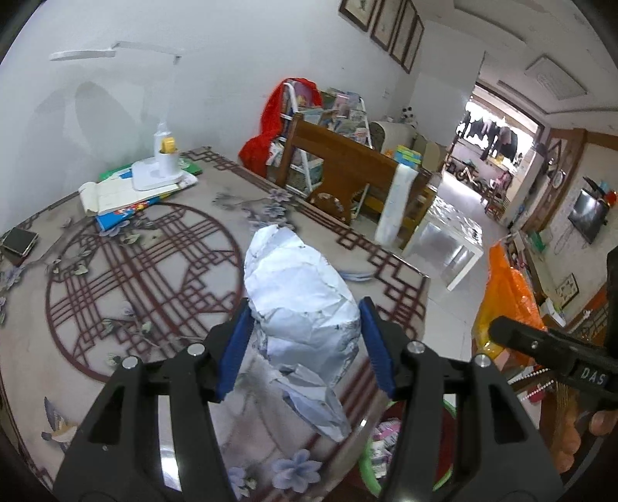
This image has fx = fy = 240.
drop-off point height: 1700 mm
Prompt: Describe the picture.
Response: A gripper holds a crumpled white wad over a patterned table in a home, with a lamp, a wooden bench and a bright opening with hanging clothes beyond.

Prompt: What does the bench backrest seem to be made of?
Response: The backrest seems to be made of brown wood.

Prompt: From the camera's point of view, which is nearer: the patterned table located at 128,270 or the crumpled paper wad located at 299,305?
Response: the crumpled paper wad

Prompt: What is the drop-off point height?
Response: The drop-off point height is 1700 mm.

